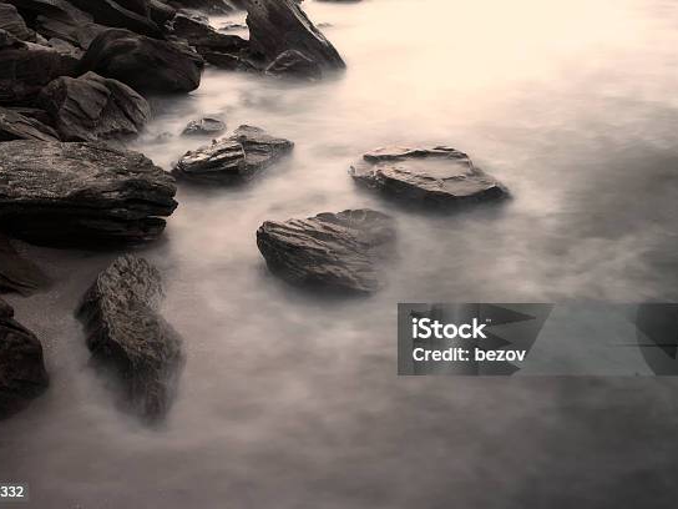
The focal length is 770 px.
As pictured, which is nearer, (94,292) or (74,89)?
(94,292)

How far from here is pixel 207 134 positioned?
8.64 metres

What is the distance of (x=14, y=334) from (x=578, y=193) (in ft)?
16.2

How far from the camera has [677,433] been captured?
13.3ft

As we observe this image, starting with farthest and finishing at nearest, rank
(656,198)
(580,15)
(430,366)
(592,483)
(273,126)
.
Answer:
1. (580,15)
2. (273,126)
3. (656,198)
4. (430,366)
5. (592,483)

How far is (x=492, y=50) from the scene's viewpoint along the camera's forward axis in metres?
12.5

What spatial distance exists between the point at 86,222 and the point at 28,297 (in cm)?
77

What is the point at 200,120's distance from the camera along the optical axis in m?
8.85

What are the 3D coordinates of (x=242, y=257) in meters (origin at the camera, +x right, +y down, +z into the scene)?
(-0.75, 0.02, 6.00)

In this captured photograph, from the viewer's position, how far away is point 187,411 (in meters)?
4.27

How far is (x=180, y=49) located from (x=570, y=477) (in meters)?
8.28

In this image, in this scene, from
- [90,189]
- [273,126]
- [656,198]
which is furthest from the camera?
[273,126]

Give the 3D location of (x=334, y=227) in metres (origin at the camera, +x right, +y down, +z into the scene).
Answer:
(-0.03, -0.21, 5.97)

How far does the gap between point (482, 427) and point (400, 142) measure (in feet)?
15.7

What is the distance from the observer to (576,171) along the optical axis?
24.7ft

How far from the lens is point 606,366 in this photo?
4533 millimetres

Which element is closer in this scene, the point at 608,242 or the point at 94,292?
the point at 94,292

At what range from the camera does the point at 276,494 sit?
12.3 ft

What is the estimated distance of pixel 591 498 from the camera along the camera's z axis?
3.68 metres

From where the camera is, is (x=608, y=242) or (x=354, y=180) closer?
(x=608, y=242)

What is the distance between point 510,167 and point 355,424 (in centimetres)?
426

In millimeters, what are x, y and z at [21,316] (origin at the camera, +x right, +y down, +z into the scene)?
(-2055, 400, 4958)

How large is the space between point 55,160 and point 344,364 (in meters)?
2.97
